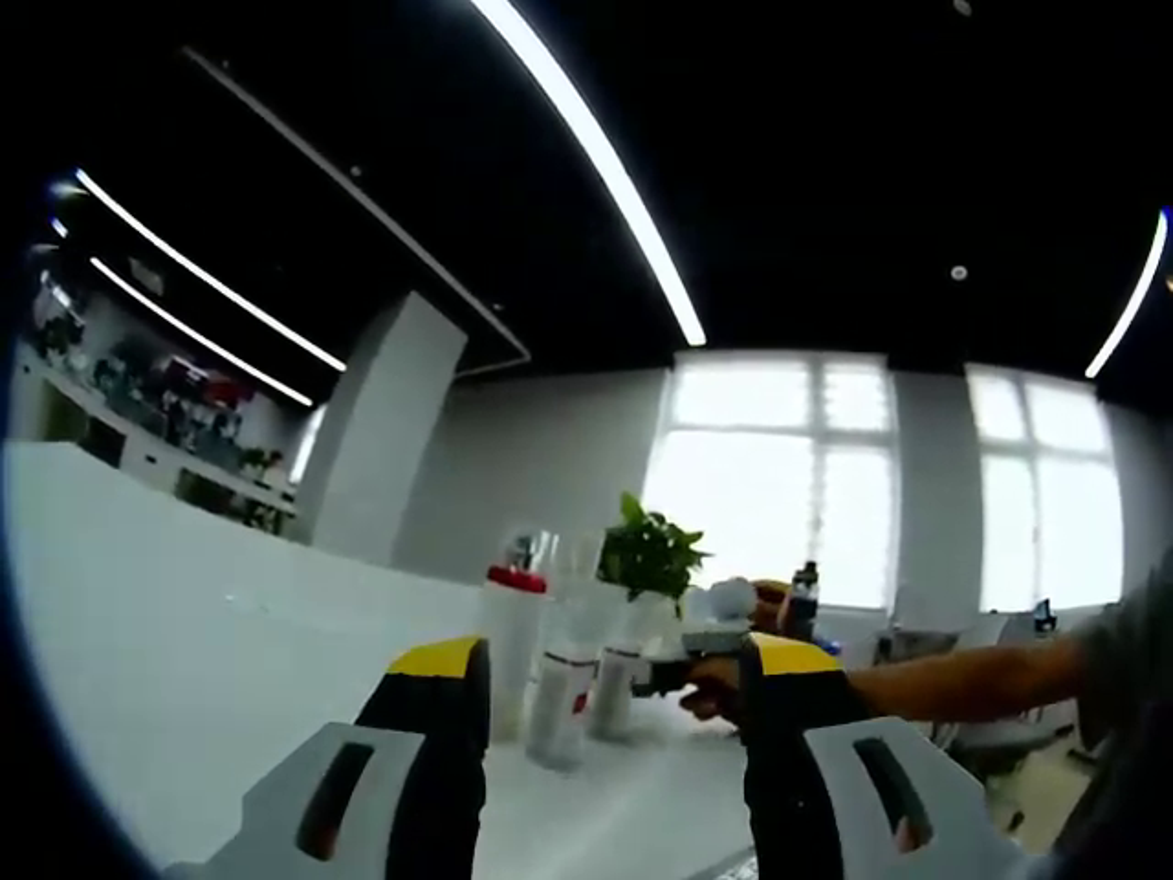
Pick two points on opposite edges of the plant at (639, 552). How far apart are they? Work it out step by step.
Physical size ≈ 24.7 cm
Edges: (607, 535), (689, 579)
Apparent size = √((689 − 607)² + (579 − 535)²) = 93 px
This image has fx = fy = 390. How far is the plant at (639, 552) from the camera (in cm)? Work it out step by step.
Distance from the camera = focal length × physical size / apparent size = 390 × 24.7 / 93 = 103.6 cm
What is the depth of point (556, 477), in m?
3.038
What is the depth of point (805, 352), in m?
2.551
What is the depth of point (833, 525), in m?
2.080
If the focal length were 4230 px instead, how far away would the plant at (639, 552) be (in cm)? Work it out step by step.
Distance from the camera = focal length × physical size / apparent size = 4230 × 24.7 / 93 = 1123.5 cm
